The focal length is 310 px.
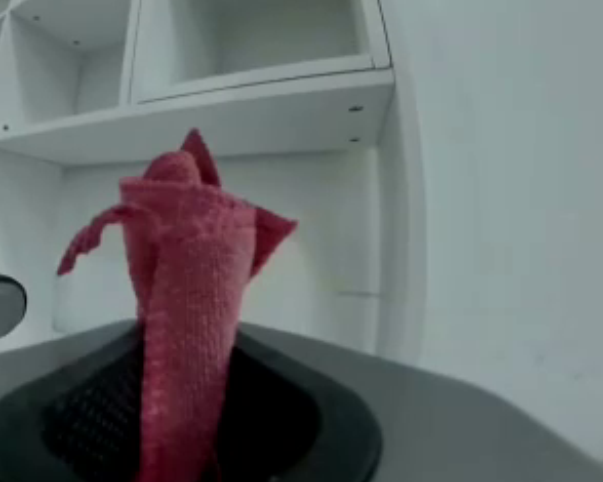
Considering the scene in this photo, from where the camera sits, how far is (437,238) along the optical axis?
48.7 cm

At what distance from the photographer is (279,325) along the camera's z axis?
1.745 ft

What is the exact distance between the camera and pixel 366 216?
50.5cm

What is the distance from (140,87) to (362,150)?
34.6cm

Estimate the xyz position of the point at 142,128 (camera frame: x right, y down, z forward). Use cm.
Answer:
(-19.4, -13.9, 33.3)

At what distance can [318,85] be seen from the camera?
25.4cm

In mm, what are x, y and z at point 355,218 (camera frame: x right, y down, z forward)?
(85, -34, 508)

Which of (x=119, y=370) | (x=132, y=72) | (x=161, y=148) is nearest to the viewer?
(x=119, y=370)

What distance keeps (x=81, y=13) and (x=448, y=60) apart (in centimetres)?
71.3

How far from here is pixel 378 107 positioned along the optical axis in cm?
30.6

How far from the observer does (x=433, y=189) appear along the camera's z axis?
1.587ft

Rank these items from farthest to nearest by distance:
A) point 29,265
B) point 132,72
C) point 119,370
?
point 29,265
point 132,72
point 119,370

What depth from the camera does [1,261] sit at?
0.44 m

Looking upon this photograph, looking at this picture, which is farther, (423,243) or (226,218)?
(423,243)

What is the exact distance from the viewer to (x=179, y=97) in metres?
0.27

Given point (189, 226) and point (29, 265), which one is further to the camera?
point (29, 265)

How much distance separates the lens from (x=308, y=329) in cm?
52.6

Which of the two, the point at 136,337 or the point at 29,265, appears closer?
the point at 136,337

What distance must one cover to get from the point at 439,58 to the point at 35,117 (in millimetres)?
807

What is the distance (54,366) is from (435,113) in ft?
1.79

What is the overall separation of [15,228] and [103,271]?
0.22 meters

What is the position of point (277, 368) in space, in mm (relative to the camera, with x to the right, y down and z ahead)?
(-5, 34, 85)
